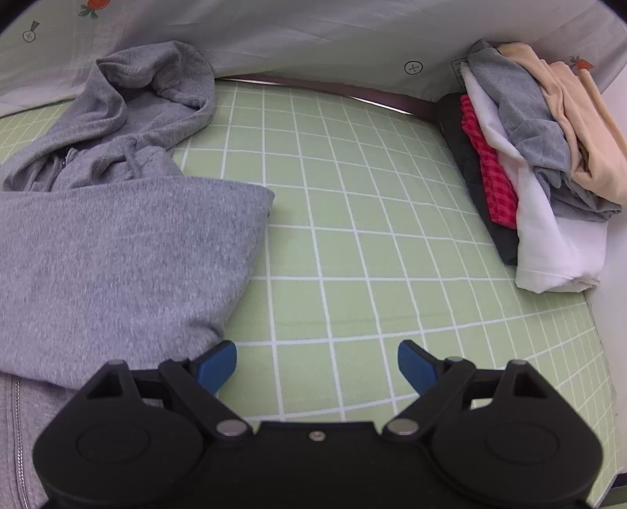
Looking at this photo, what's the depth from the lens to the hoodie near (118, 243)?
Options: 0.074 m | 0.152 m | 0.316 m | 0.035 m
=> 0.152 m
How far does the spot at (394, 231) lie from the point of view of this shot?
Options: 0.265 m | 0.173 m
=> 0.265 m
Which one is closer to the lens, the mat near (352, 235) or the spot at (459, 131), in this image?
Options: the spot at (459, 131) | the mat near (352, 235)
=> the mat near (352, 235)
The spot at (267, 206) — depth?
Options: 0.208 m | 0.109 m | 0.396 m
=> 0.208 m
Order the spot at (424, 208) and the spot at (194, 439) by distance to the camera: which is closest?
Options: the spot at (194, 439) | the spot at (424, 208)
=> the spot at (194, 439)
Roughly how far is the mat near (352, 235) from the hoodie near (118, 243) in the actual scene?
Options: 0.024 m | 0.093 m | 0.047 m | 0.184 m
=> 0.184 m
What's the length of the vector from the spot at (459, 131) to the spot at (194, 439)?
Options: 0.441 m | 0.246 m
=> 0.441 m
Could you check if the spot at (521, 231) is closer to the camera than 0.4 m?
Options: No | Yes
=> Yes
